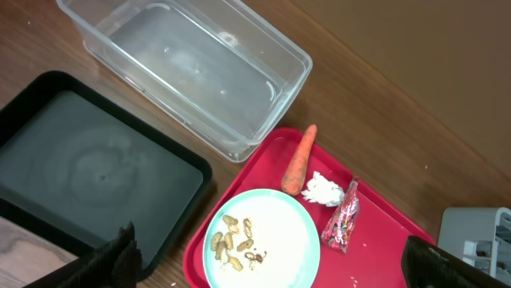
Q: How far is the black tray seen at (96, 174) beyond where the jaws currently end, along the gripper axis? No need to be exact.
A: 10 inches.
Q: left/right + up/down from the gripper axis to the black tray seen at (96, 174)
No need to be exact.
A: Left by 10 inches, then down by 5 inches.
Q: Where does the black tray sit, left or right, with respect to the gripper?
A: Left.
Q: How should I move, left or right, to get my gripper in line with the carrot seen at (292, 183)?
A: Right.
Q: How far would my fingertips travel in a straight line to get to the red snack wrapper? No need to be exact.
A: 16 inches.
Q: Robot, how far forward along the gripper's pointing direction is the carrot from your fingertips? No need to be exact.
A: 12 inches.
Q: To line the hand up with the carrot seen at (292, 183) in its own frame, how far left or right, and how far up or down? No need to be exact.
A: Right by 1 inch, then down by 7 inches.
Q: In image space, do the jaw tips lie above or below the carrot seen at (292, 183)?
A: The jaw tips appear below the carrot seen at (292, 183) in the image.
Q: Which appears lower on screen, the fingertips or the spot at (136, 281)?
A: In the frame, the spot at (136, 281) appears lower than the fingertips.
